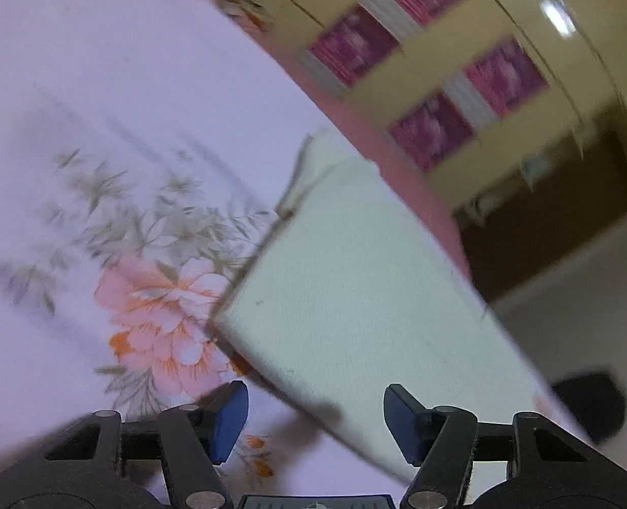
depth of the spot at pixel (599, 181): 2.51 m.
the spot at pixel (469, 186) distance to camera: 2.49 m.
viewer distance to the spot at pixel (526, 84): 2.02 m.
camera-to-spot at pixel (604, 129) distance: 2.27 m.
